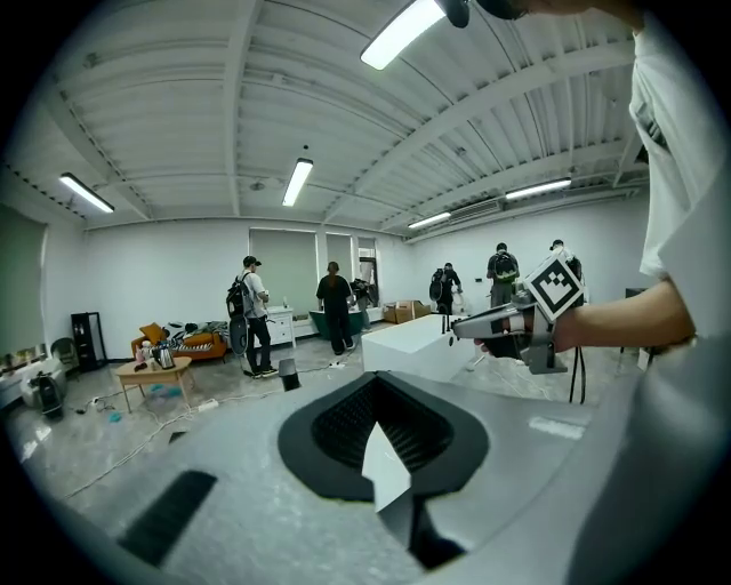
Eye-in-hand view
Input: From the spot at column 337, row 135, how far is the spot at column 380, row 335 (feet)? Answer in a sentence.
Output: My estimate is 7.9 feet.
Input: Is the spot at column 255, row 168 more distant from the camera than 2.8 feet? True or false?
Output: true
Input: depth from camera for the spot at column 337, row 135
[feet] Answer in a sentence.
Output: Its depth is about 5.3 feet.
